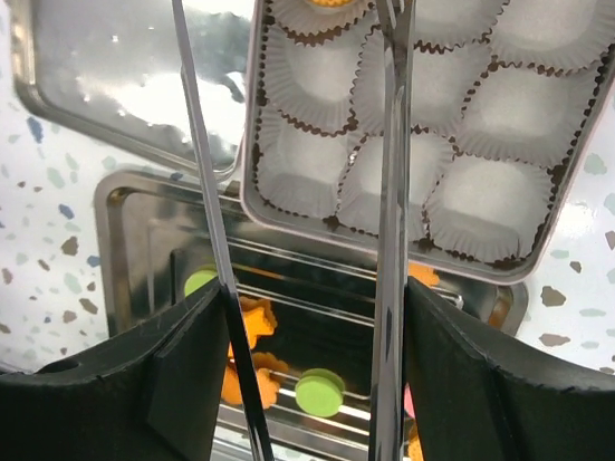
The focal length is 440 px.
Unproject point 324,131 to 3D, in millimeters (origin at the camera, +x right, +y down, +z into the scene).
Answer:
(10, -61, 270)

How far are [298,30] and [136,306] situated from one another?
11.75 inches

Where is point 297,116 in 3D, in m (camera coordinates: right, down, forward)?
(-0.006, -0.070, 0.269)

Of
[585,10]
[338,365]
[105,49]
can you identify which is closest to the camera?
[585,10]

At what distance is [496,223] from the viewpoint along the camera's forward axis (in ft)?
0.922

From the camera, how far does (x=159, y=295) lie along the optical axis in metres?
0.406

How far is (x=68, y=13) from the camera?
0.313 meters

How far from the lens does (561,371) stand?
0.223 feet

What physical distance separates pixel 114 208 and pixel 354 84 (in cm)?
23.1

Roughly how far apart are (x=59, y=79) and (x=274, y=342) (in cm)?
27.4

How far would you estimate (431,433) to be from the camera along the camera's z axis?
10.2 cm

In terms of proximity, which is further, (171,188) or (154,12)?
(171,188)

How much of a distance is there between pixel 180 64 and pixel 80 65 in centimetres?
8.3

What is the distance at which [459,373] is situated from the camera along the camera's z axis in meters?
0.082

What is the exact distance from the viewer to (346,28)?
24.2cm

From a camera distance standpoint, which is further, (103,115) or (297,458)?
(297,458)

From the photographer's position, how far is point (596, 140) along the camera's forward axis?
0.260 metres

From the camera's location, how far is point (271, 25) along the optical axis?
237mm

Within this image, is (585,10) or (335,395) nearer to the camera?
(585,10)

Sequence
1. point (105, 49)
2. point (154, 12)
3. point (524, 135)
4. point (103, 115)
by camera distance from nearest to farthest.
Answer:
1. point (524, 135)
2. point (154, 12)
3. point (105, 49)
4. point (103, 115)

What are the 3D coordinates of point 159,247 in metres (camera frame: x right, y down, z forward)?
(-0.128, 0.015, 0.382)

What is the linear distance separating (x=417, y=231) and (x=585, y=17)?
14.3 cm
